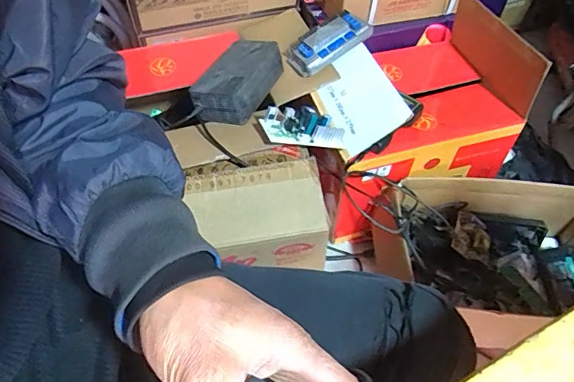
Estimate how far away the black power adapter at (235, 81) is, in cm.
86.7
